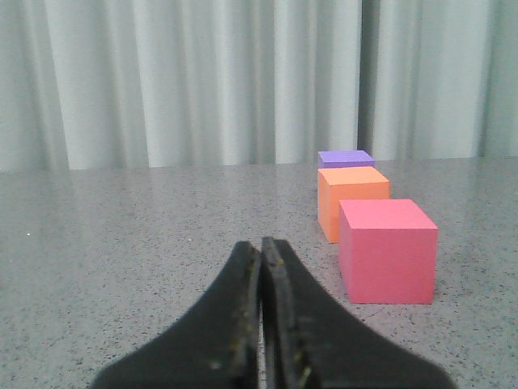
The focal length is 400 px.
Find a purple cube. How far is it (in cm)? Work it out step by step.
Pixel: (350, 158)
Opposite edges: (319, 159), (372, 158)
Apparent size = sqrt((372 - 319)**2 + (159 - 158)**2) = 53 px
Actual size ~ 6.4 cm
Distance from the camera = focal length * actual size / apparent size = 400 * 6.4 / 53 = 48.3 cm
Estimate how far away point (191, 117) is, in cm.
72.5
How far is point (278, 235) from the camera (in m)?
0.420
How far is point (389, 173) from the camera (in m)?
0.626
